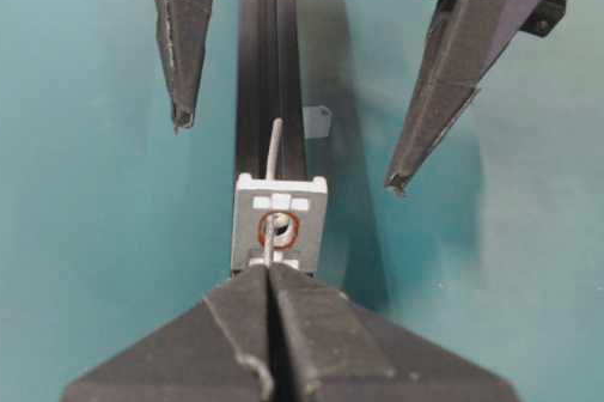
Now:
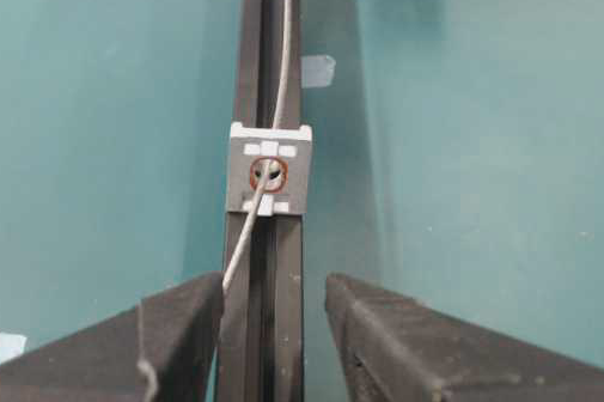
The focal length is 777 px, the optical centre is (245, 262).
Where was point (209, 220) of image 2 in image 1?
[207, 280]
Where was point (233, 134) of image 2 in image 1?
[241, 187]
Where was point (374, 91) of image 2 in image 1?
[375, 145]
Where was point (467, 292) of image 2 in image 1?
[484, 355]
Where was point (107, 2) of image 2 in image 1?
[95, 55]
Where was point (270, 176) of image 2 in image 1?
[277, 233]
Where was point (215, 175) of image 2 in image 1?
[213, 232]
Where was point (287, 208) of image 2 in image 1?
[297, 266]
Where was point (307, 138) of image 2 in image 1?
[322, 190]
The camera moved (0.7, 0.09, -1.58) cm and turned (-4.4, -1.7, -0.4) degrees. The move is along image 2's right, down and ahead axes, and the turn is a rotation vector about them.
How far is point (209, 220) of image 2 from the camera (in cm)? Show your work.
Match in image 1: (207, 280)
Lens distortion: small
Corrected for the turn = (207, 280) rotated by (4.4, 1.7, 0.4) degrees = (230, 220)
Disparity in x = 230 − 209 = 21 px
Pixels from centre = 230 − 245 = -15 px
Depth = (focal length × move right − pixels from centre × move ahead) / disparity = (777 × 0.7 − (-15) × (-1.58)) / 21 = (543.9 − 23.7) / 21 = 520.2 / 21 = 24.8 cm
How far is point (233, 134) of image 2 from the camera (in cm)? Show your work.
Match in image 1: (241, 187)
Lens distortion: small
Corrected for the turn = (241, 187) rotated by (4.4, 1.7, 0.4) degrees = (265, 126)
Disparity in x = 265 − 233 = 32 px
Pixels from centre = 265 − 245 = 20 px
Depth = (focal length × move right − pixels from centre × move ahead) / disparity = (777 × 0.7 − 20 × (-1.58)) / 32 = (543.9 − (-31.6)) / 32 = 575.5 / 32 = 18.0 cm
